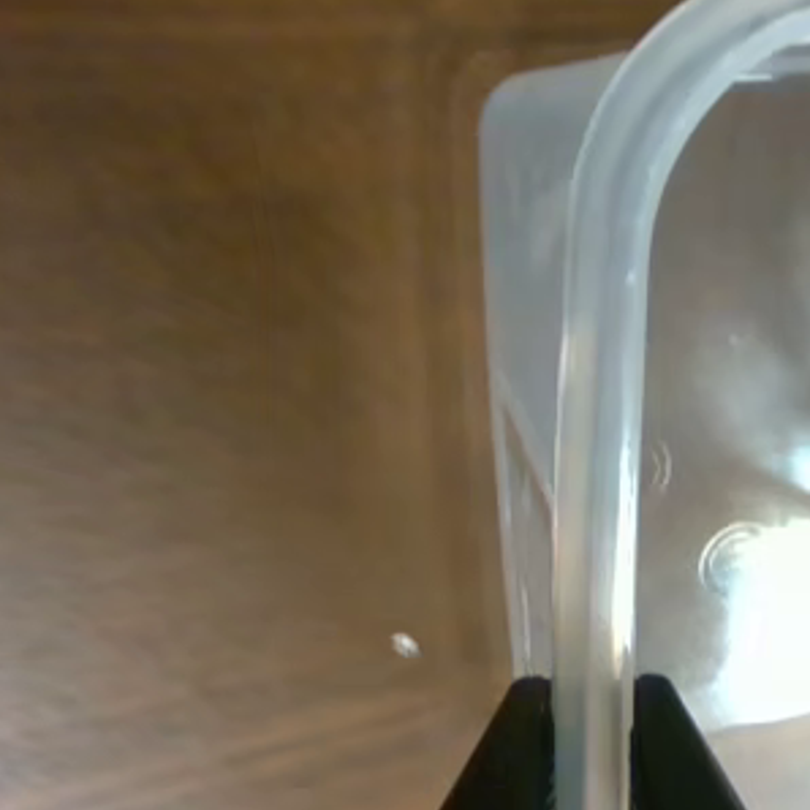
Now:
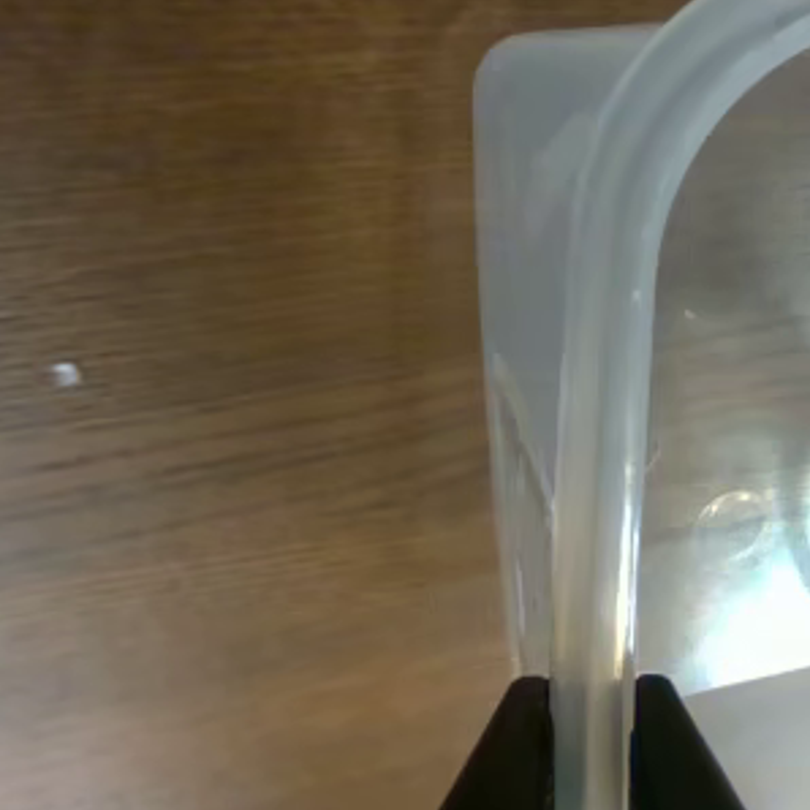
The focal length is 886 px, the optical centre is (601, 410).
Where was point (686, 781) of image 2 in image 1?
on the gripper
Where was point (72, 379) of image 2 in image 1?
[407, 647]
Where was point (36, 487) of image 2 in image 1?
[366, 740]
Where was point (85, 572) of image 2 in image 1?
out of view
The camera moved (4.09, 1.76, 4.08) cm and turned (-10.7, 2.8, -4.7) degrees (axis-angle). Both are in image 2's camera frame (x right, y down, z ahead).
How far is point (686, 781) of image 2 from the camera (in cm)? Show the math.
Same point in image 1: it moves with the camera, so can't triangulate
Depth by eye ~ 6.8 cm
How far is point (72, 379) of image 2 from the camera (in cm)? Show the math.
Same point in image 1: (407, 647)
Lens distortion: small
With the camera's turn undone = (407, 647) rotated by (10.7, -2.8, 4.7) degrees = (356, 460)
Disparity in x = 356 - 72 = 284 px
Pixels from centre = 356 - 601 = -245 px
Depth = (focal length * move right - pixels from centre * move ahead) / disparity = (886 * 4.09 - (-245) * 4.08) / 284 = (3623.74 - (-999.6)) / 284 = 4623.34 / 284 = 16.3 cm
